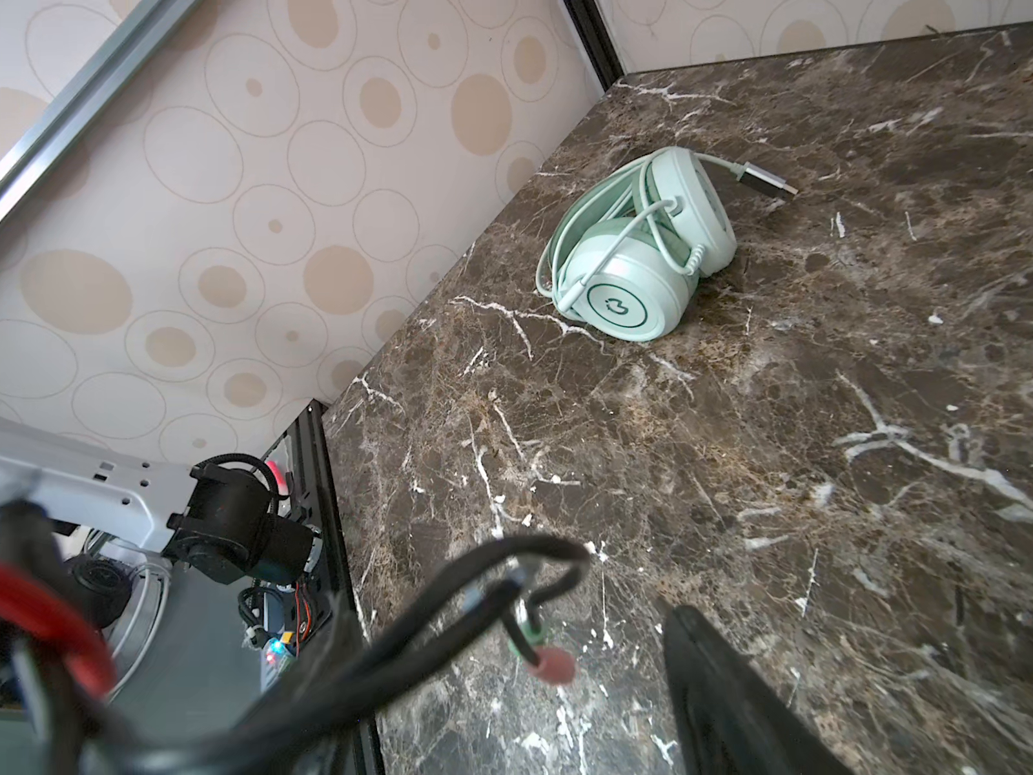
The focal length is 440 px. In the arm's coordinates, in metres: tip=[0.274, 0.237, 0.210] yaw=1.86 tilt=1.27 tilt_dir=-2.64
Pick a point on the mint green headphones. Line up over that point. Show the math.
Mint green headphones: at (644, 235)
Where the gripper would land: (736, 723)
Offset right in the picture ≈ 0.045 m (as if seen from straight overhead; perspective puts the point's pixel left of the landing spot)
Offset up in the picture ≈ 0.255 m
Picture right, in the arm's axes = (cos(yaw), sin(yaw)) = (cos(1.86), sin(1.86)) = (-0.285, 0.958)
Picture up, in the arm's axes = (-sin(yaw), cos(yaw)) = (-0.958, -0.285)
Move = offset right × picture right + offset up × picture up = 0.045 × (-0.285, 0.958) + 0.255 × (-0.958, -0.285) = (-0.257, -0.030) m
New position = tip + move = (0.274, 0.237) + (-0.257, -0.030) = (0.017, 0.207) m
Distance to move = √((-0.257)² + (-0.030)²) = 0.259 m
Lined up before moving (within 0.02 m)? 0.259 ≥ 0.02, so no
